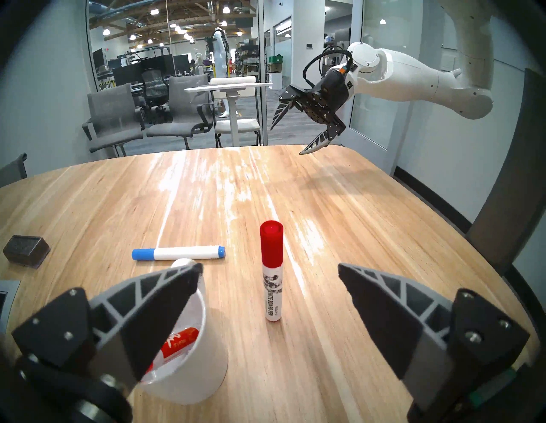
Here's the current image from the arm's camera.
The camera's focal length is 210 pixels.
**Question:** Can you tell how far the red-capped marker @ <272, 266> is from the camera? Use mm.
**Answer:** Somewhere near 158 mm.

